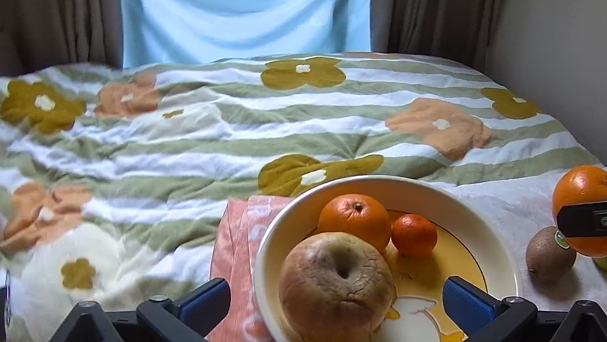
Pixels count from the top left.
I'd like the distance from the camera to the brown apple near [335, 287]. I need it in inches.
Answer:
I'd say 6.9in.
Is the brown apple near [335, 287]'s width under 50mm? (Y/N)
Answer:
N.
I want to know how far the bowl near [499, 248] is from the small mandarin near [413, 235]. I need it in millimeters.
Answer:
Just about 74mm.
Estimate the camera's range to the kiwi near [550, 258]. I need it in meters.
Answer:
0.245m.
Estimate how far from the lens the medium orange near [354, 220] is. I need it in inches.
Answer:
I'd estimate 9.5in.
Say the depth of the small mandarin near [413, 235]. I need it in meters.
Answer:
Maybe 0.253m.
